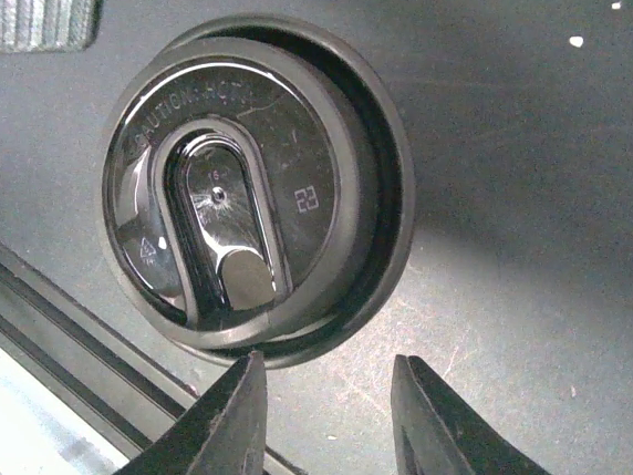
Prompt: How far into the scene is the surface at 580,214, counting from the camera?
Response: Approximately 16.8 cm

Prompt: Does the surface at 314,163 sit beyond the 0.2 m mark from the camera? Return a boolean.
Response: False

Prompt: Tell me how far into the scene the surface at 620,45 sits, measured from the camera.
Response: Approximately 16.1 cm

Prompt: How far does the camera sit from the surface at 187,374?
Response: Approximately 23.2 cm

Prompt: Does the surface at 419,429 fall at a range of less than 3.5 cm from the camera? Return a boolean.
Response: False

